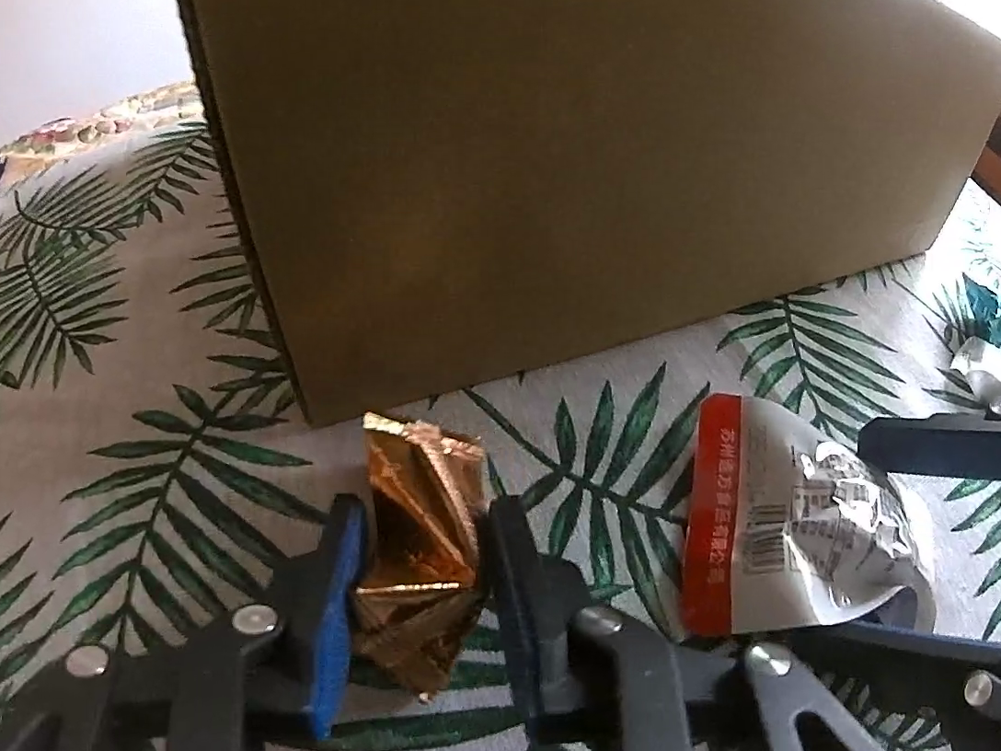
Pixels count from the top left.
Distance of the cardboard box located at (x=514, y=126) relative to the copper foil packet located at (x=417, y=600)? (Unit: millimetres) 88 mm
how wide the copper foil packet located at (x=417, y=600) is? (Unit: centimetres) 2.1 cm
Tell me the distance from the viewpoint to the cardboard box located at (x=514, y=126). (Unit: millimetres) 93 mm
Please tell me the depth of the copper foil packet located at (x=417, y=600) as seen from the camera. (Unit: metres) 0.099 m
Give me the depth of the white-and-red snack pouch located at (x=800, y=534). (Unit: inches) 4.1 in
